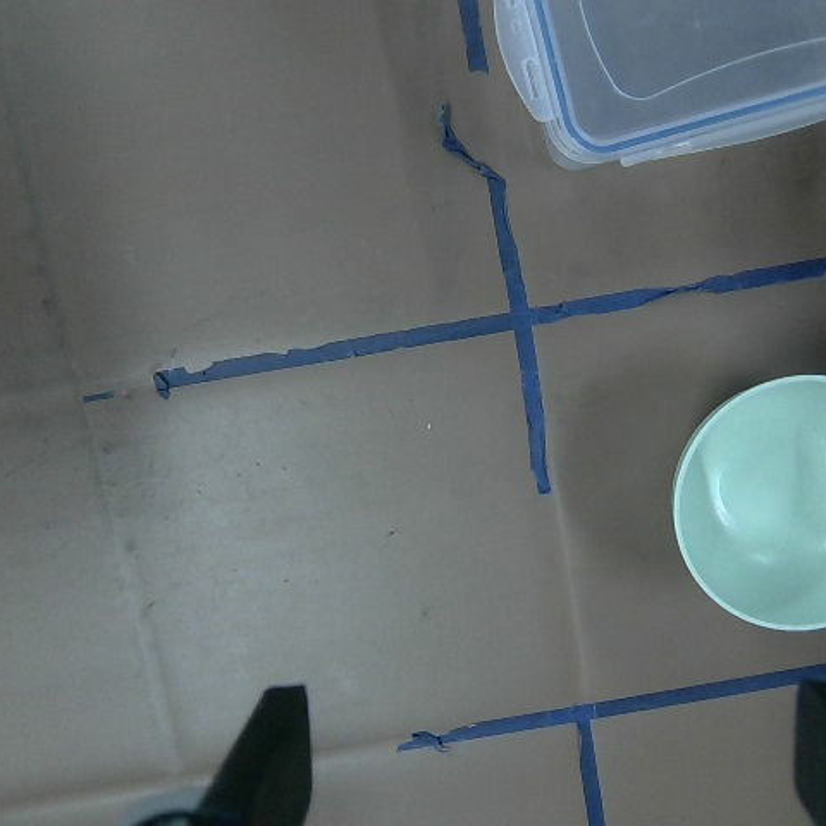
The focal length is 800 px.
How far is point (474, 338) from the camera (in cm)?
44.8
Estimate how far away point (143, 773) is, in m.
0.478
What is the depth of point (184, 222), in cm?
43.5
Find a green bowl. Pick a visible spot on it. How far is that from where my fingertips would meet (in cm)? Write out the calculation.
Where the fingertips would meet: at (549, 706), depth ≈ 16.0 cm
Green bowl: at (804, 482), depth ≈ 45.9 cm
Ahead = object depth − fingertip depth = 45.9 − 16.0 = 29.9 cm
Right of the fingertips ≈ 16.7 cm
Down from the fingertips ≈ -1.7 cm
Straight-line distance = √(ahead² + right² + down²) = √(29.9² + 16.7² + (-1.7)²) = 34.3 cm
